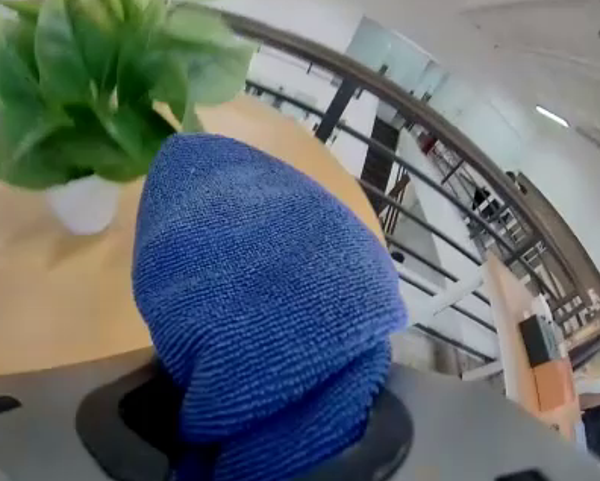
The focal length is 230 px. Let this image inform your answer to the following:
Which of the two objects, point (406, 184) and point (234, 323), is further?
point (406, 184)

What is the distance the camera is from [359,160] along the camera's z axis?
135.49 inches

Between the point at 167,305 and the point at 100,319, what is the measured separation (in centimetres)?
19.9

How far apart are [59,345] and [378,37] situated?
619.3 centimetres

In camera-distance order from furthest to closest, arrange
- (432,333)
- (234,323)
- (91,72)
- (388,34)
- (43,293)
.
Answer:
(388,34) > (432,333) > (43,293) > (91,72) > (234,323)

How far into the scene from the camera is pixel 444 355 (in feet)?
5.353

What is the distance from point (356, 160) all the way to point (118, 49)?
143.50 inches

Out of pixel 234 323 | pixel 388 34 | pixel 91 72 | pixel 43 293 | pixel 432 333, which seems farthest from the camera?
pixel 388 34

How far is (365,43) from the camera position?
4.104 m

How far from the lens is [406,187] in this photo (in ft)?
15.579

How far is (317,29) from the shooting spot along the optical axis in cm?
396.5

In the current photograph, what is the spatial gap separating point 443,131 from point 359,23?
16.835 ft

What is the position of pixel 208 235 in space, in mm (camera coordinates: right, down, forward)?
(-30, -1, 72)

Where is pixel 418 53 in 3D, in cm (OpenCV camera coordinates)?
(282.0, -393.3, 404.3)

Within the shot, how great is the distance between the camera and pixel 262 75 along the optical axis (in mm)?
4512

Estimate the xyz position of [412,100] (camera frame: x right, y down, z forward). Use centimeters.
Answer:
(45.8, -52.0, 78.8)

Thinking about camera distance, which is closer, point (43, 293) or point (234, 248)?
point (234, 248)

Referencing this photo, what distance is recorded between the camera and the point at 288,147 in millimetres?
582

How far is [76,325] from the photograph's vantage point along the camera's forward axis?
0.155 metres

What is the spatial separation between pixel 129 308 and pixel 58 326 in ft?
0.258

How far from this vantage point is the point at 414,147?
465.8 centimetres

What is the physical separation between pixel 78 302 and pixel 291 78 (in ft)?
20.188

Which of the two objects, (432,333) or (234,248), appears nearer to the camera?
(234,248)
